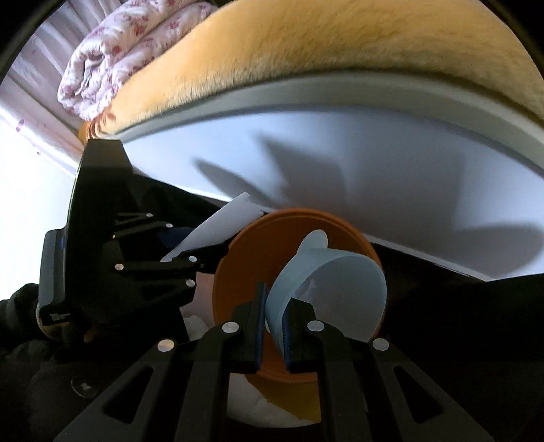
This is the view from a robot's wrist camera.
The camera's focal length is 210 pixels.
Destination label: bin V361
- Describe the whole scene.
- Black gripper parts with visible screws fill the left and bottom of a wide-angle view, around a round brown object and a pale bluish curved piece. Behind them is a pale surface, with a curved tan band across the top. A pinkish floral cloth lies in the upper left corner.
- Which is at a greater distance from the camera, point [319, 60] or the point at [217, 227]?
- The point at [217, 227].
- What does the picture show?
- A wide-angle close-up shows a black gripper beside a round brown object, with a pale bluish curved piece in front of it.
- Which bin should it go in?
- It should go in bin V361.
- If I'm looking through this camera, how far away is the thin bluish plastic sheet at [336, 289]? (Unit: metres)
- 0.132 m.
